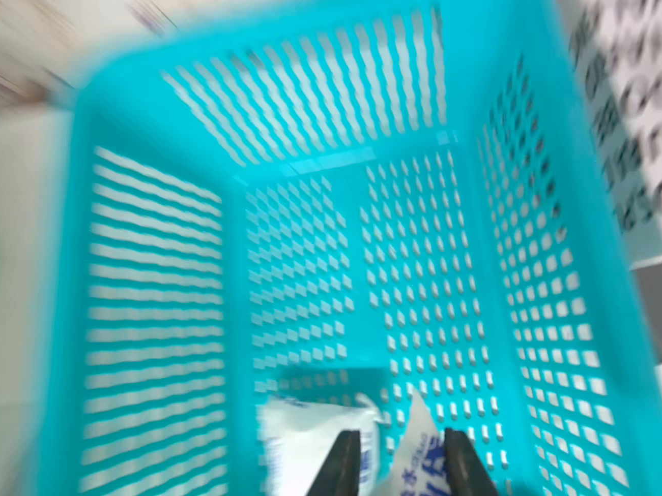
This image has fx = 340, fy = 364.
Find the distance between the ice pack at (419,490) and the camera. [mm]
71 millimeters

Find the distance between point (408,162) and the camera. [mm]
265 millimeters

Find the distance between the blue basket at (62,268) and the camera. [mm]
204 millimeters

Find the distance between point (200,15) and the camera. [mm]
339 millimeters

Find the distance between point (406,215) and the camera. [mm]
256 millimeters

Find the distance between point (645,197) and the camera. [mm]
142 millimeters

